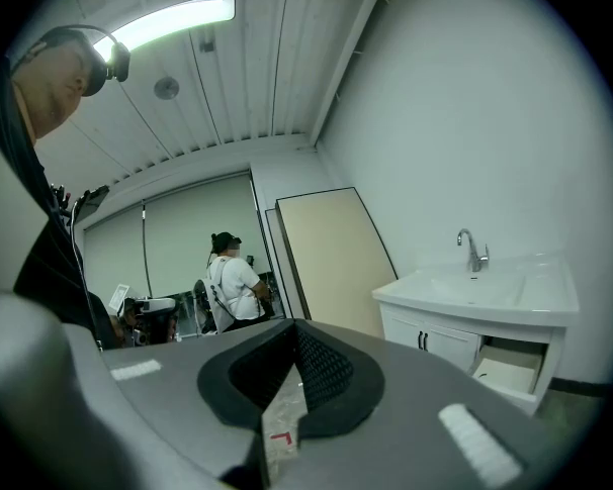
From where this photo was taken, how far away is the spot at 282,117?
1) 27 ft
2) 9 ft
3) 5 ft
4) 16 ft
3
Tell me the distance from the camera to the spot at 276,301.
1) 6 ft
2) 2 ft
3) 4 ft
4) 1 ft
1
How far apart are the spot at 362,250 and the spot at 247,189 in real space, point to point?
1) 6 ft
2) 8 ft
1
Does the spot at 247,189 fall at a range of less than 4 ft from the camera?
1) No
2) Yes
1
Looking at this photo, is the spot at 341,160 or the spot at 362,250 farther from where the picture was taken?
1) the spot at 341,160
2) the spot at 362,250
1
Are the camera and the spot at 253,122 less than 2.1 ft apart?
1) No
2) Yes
1
